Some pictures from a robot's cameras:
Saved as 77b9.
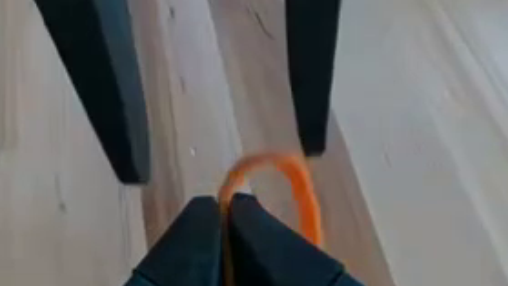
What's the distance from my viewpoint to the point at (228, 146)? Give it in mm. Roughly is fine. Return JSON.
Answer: {"value_mm": 247}
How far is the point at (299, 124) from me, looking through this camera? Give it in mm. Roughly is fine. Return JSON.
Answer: {"value_mm": 109}
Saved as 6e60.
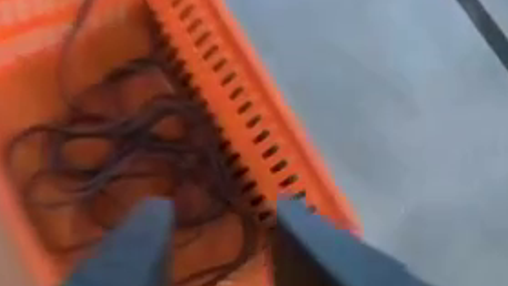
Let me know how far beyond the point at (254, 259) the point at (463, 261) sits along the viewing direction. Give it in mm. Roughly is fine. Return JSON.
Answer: {"value_mm": 1142}
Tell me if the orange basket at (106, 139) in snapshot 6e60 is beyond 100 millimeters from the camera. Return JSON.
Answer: {"value": true}
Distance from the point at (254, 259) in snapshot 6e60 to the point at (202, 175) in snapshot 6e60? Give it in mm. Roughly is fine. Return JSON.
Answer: {"value_mm": 42}
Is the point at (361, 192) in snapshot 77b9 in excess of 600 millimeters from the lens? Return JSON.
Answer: {"value": false}
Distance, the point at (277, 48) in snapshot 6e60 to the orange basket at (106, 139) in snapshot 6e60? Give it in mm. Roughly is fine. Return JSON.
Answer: {"value_mm": 1171}
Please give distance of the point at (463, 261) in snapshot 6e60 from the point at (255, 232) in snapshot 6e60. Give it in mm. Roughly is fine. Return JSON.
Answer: {"value_mm": 1245}
